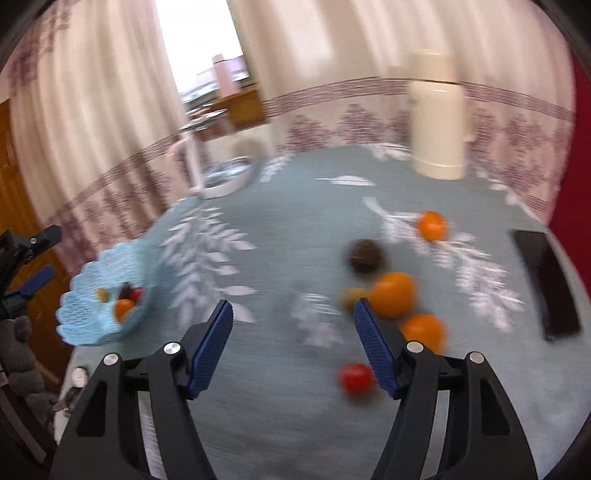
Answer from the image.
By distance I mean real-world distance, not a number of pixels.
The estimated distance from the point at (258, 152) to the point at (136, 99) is 0.489 m.
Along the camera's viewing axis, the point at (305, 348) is 0.190 m out.
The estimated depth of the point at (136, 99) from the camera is 0.506 m.
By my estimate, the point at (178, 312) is 0.256 m from the camera.
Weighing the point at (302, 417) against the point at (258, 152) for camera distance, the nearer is the point at (302, 417).
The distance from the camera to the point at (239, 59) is 0.590 m.
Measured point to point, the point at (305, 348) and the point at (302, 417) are 0.066 m apart.
